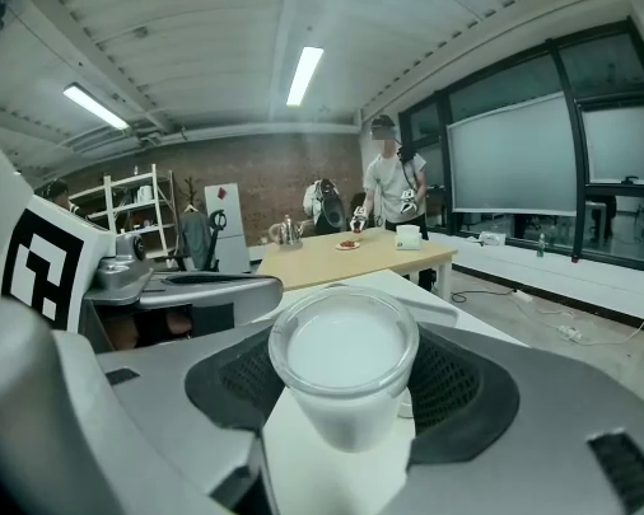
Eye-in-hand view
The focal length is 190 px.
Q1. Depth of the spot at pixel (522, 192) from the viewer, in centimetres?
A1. ~130.9 cm

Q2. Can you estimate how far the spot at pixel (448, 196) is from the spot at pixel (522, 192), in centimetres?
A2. ~100.6 cm

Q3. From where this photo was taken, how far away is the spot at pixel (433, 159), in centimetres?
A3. ~236.0 cm

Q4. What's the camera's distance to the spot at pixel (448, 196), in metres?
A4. ~2.231 m

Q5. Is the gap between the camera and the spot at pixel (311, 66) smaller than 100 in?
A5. Yes

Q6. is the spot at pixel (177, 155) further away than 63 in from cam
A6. Yes

